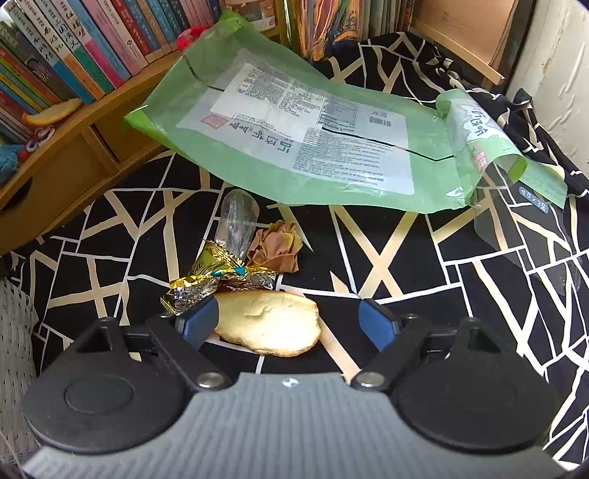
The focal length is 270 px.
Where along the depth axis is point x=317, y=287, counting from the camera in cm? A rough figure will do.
~18cm
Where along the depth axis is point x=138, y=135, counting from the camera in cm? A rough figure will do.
~25cm
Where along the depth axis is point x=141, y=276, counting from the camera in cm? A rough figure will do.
~20cm
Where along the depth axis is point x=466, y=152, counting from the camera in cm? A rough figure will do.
~18cm
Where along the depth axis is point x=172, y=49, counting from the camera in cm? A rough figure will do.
~23cm
